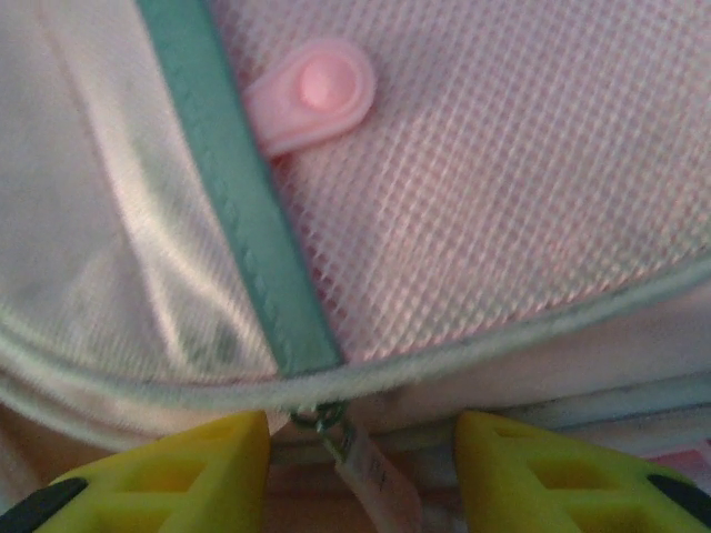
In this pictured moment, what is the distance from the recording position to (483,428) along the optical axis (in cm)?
7.9

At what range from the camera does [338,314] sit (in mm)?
75

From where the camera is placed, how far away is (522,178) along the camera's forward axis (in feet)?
0.236

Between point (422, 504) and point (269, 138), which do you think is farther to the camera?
point (422, 504)

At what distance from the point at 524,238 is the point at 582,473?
0.129 feet

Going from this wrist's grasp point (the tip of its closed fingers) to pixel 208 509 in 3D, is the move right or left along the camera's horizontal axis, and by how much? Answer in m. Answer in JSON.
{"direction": "left", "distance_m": 0.022}

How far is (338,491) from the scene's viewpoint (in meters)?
0.098

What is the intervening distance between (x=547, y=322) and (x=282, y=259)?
1.78 inches

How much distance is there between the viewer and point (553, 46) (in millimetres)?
71

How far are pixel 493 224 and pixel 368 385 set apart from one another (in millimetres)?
34

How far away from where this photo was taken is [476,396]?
8.9 cm

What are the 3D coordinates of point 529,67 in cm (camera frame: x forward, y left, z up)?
(7.1, -2.8, 3.4)

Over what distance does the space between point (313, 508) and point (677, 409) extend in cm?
8.0

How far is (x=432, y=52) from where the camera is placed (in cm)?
7.1

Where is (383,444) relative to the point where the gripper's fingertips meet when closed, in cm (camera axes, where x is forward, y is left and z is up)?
(0.3, -0.4, -0.4)

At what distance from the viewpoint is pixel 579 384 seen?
0.286 ft

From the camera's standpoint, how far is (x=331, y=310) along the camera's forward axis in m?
0.075

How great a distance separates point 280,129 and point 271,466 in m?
0.072

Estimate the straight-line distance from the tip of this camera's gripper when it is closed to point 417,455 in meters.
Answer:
0.014

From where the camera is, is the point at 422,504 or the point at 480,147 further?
the point at 422,504

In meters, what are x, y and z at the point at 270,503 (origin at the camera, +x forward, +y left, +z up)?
(0.099, 0.020, -0.053)

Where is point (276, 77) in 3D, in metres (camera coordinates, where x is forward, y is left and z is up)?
(0.072, 0.013, 0.032)
